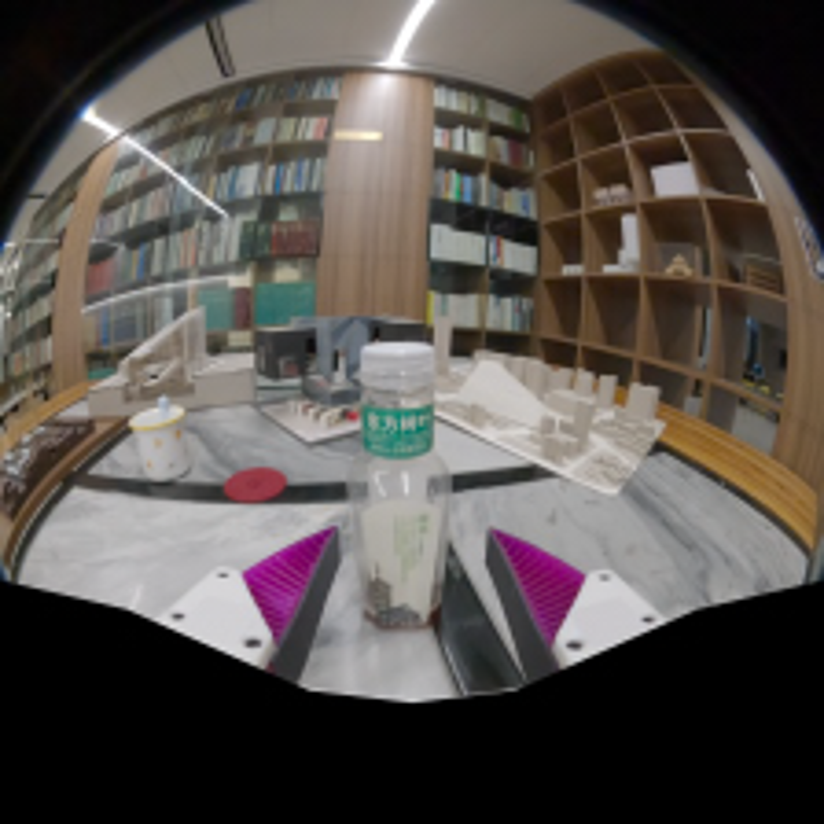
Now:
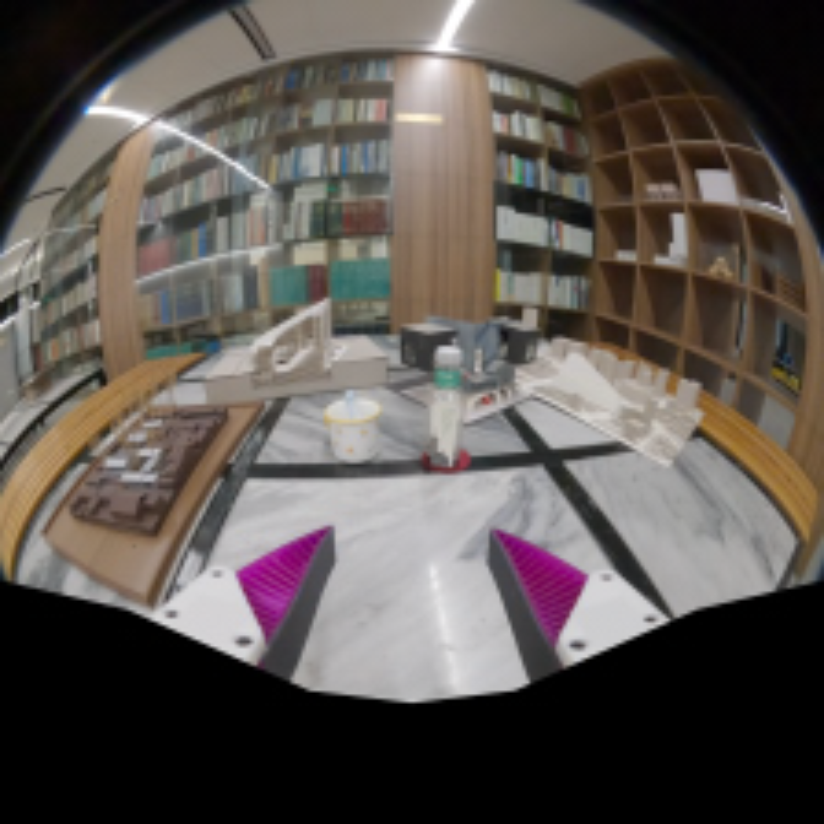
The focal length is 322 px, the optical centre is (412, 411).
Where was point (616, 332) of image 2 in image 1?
[562, 353]
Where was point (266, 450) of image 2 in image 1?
[102, 462]
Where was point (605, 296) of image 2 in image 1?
[550, 315]
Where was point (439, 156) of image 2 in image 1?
[373, 173]
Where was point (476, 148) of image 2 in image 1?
[413, 165]
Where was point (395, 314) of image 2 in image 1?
hidden
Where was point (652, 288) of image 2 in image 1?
[602, 303]
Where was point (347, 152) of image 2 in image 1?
[282, 171]
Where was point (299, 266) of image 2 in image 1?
[227, 289]
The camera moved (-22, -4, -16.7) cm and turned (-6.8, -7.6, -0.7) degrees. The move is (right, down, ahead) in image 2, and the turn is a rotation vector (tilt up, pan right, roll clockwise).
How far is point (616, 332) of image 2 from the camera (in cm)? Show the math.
Same point in image 1: (562, 353)
Lens distortion: too large to triangulate
Depth by eye ≈ 246.4 cm
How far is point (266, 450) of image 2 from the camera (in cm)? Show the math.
Same point in image 1: (102, 462)
Lens distortion: too large to triangulate
Depth by eye ≈ 60.3 cm
